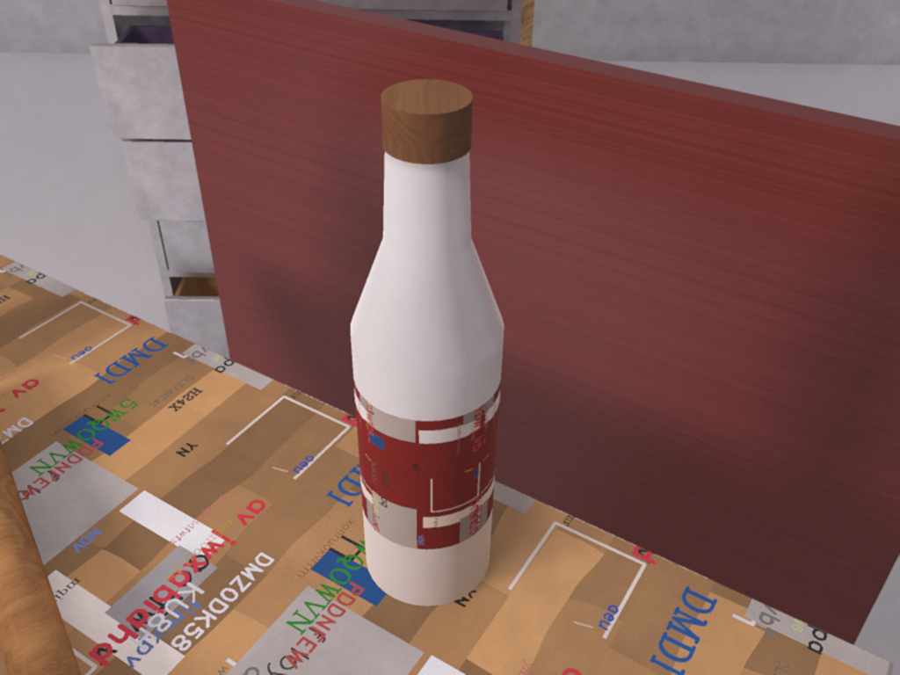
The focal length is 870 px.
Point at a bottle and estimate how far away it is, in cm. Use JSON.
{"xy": [427, 359], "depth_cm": 31.5}
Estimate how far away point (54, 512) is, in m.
0.441
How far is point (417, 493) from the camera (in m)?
0.355
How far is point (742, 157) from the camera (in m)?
0.521
